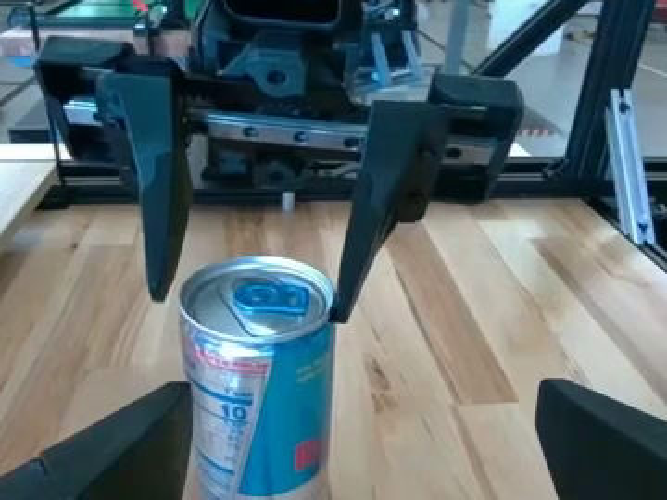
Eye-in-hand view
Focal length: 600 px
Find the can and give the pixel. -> (x=256, y=421)
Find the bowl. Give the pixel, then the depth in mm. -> I don't see the bowl anywhere in the frame.
